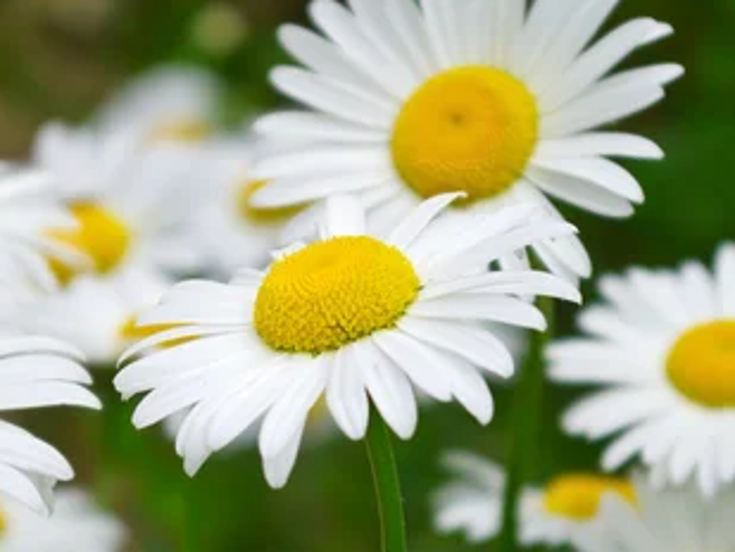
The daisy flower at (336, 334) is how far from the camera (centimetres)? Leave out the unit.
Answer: 32
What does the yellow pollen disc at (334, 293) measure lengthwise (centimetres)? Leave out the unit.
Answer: 2
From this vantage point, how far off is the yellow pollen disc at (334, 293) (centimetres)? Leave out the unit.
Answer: 32
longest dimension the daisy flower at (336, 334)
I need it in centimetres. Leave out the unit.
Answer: 5
